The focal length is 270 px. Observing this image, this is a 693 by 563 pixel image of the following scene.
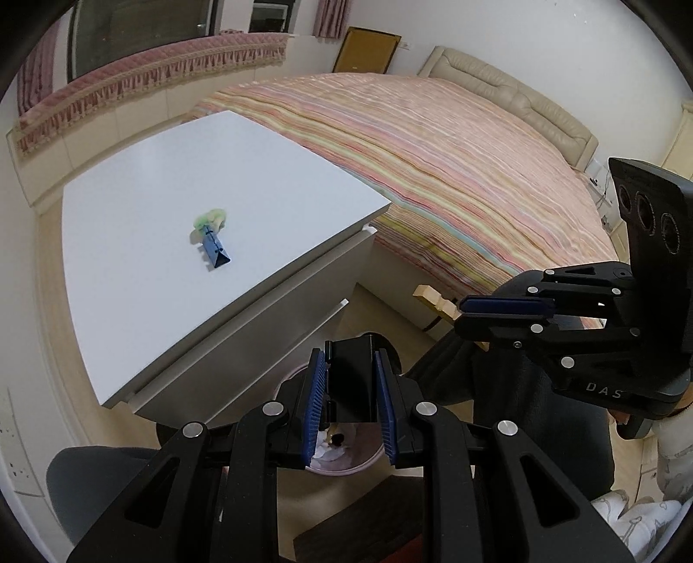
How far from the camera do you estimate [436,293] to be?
157mm

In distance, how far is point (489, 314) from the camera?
0.448 ft

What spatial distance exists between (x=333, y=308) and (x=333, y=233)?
0.200m

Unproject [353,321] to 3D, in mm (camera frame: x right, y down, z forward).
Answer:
(9, 78, 735)

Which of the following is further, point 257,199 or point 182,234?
point 257,199

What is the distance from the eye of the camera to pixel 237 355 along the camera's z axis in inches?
10.03

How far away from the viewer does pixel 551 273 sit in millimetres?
143

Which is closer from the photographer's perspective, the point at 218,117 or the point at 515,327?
the point at 515,327

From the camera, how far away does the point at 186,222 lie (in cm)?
21.7

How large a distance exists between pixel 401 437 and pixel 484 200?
595mm

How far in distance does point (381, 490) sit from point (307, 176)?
2.037 feet

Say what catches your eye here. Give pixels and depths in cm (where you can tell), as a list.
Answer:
- black binder clip (352, 381): 11.8 cm
- pink trash bin (347, 466)
- wooden clothespin (433, 301): 15.4 cm

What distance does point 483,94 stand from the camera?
1536 mm

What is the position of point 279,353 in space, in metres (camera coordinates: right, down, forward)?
(-0.101, 0.085, 0.363)

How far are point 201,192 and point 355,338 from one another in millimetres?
243

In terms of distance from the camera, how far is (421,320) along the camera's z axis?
2.195 ft

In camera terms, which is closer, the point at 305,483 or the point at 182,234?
the point at 182,234

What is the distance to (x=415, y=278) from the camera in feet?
1.836
